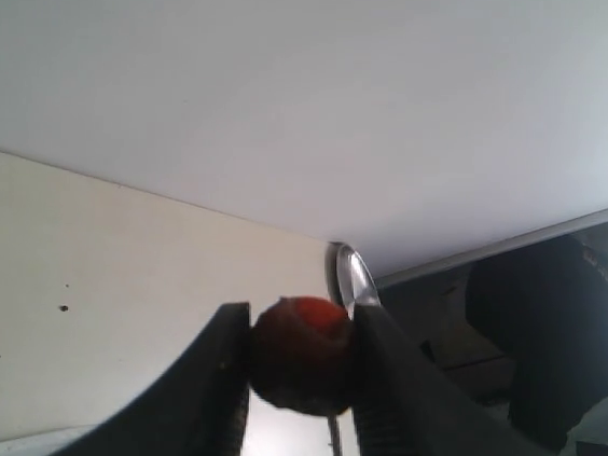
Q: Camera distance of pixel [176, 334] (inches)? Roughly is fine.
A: Depth: 19 in.
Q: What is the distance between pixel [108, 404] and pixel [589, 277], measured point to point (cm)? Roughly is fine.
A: roughly 155 cm
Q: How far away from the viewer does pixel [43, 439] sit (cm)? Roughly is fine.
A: About 33 cm.
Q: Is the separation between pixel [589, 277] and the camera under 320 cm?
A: yes
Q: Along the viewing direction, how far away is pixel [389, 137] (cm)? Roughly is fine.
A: Its depth is about 54 cm.
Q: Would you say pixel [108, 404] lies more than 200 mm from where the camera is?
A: yes
